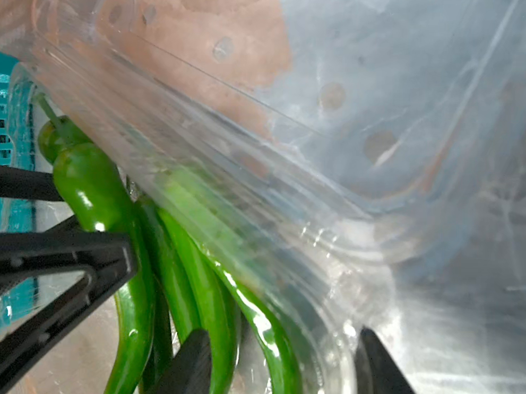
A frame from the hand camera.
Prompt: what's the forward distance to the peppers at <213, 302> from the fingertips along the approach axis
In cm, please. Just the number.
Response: 3.4

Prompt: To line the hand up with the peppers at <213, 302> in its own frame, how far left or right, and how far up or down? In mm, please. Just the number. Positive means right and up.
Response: [-27, -22]

